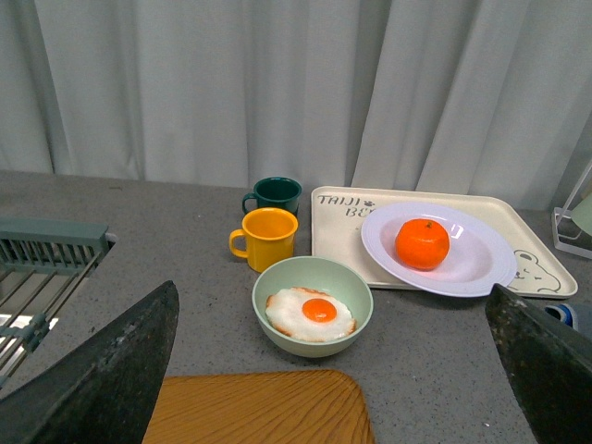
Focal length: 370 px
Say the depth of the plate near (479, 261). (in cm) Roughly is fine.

Roughly 57 centimeters from the viewpoint.

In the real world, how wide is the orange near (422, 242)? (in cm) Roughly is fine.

I'd say 7 centimeters.

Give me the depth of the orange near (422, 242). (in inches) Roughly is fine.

It's 20 inches away.

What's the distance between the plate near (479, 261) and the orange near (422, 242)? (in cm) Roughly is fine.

Straight line: 13 centimeters.

